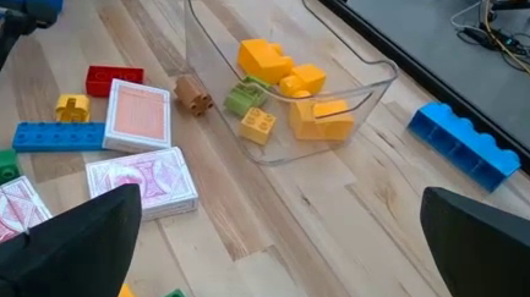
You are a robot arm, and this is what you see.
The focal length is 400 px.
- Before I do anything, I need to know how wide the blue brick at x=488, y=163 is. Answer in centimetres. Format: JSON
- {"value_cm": 4.7}
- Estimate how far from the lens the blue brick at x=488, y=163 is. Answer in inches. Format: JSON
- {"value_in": 18.2}
